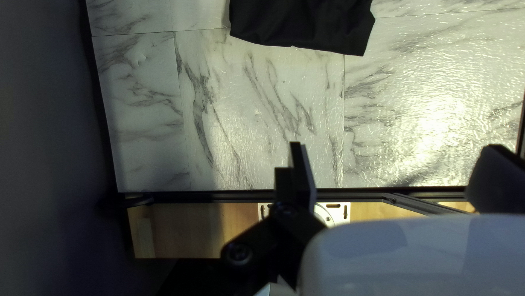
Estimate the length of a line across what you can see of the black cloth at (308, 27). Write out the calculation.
Actual span ≈ 23.2 cm
Edges: (231, 27), (372, 27)
Apparent span = 372 - 231 = 141 px
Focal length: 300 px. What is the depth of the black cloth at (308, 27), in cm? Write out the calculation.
Depth = focal length × actual span / apparent span = 300 × 23.2 / 141 = 49.4 cm
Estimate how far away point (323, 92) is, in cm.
55.0
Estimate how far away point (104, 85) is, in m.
0.575
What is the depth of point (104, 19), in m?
0.545
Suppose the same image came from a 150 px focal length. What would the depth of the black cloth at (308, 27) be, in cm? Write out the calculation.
Depth = focal length × actual span / apparent span = 150 × 23.2 / 141 = 24.7 cm
